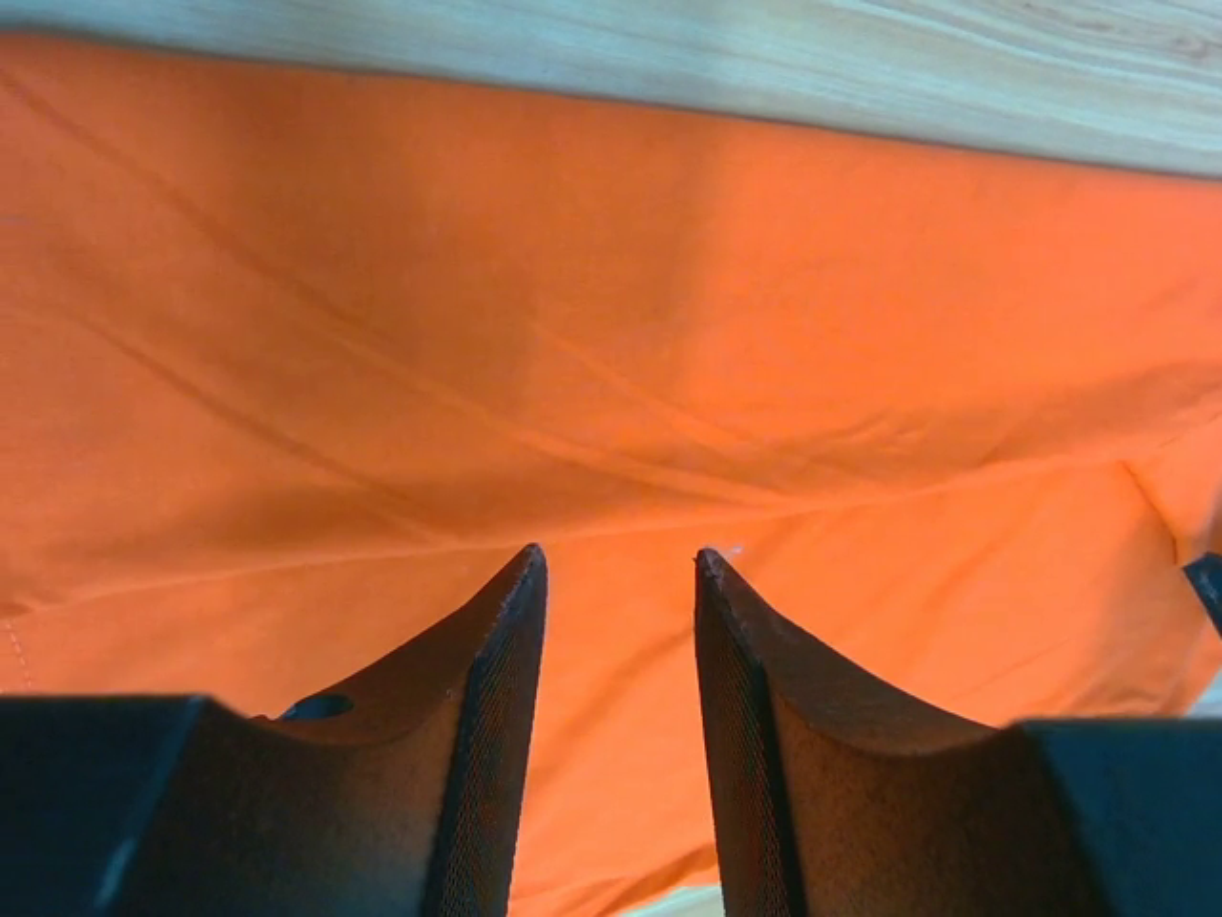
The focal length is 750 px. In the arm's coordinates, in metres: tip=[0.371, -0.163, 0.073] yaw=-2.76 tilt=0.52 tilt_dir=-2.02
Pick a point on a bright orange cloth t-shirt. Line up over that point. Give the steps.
Bright orange cloth t-shirt: at (350, 335)
Where the gripper would land: (532, 435)
Offset right in the image ≈ -0.040 m
Offset up in the image ≈ 0.033 m
Image right, in the arm's axes = (cos(yaw), sin(yaw)) = (cos(-2.76), sin(-2.76)) = (-0.928, -0.372)
Image up, in the arm's axes = (-sin(yaw), cos(yaw)) = (0.372, -0.928)
Move = offset right · image right + offset up · image up = -0.040 · (-0.928, -0.372) + 0.033 · (0.372, -0.928) = (0.049, -0.016) m
New position = tip + move = (0.371, -0.163) + (0.049, -0.016) = (0.420, -0.179) m
Distance to move = √(0.049² + (-0.016)²) = 0.052 m
Already lined up (within 0.02 m)? 0.052 ≥ 0.02, so no
